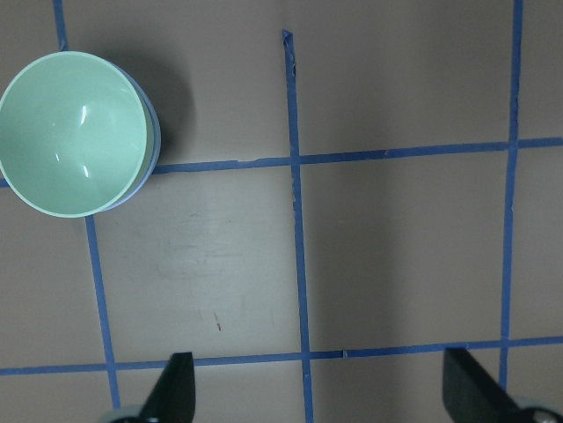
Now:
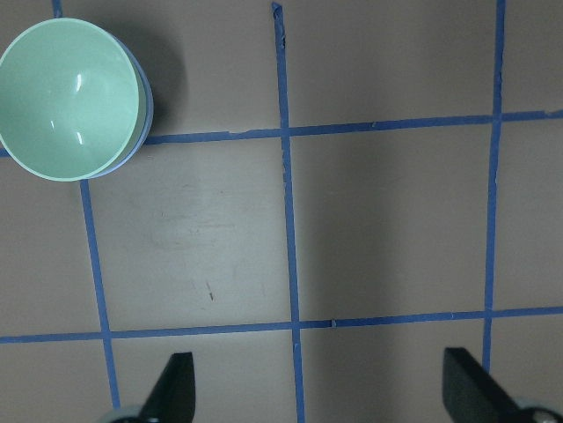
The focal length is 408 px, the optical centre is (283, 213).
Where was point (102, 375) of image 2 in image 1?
[108, 407]
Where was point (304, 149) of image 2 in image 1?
[314, 177]
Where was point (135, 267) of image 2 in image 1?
[141, 298]
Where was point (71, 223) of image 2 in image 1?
[76, 254]
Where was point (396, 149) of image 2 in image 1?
[408, 177]
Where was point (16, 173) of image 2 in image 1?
[20, 203]
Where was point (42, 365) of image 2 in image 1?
[47, 397]
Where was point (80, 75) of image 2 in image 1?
[85, 107]
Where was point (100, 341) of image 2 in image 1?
[105, 373]
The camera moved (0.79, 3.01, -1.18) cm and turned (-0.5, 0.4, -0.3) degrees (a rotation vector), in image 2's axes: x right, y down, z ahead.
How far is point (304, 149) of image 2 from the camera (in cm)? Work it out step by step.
Same point in image 1: (314, 177)
Lens distortion: small
Without the rotation = (314, 177) rotated by (0.5, -0.4, 0.3) degrees = (311, 174)
Shift in y = 174 - 149 = 25 px
Pixels from centre = 174 - 213 = -39 px
Depth = (focal length * move down - pixels from centre * move ahead) / shift = (408 * 3.01 - (-39) * (-1.18)) / 25 = (1228.08 - 46.02) / 25 = 1182.06 / 25 = 47.3 cm
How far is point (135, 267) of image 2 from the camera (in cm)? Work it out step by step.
Same point in image 1: (141, 298)
Lens distortion: small
Without the rotation = (141, 298) rotated by (0.5, -0.4, 0.3) degrees = (138, 294)
Shift in y = 294 - 267 = 27 px
Pixels from centre = 294 - 213 = 81 px
Depth = (focal length * move down - pixels from centre * move ahead) / shift = (408 * 3.01 - 81 * (-1.18)) / 27 = (1228.08 - (-95.58)) / 27 = 1323.66 / 27 = 49.0 cm
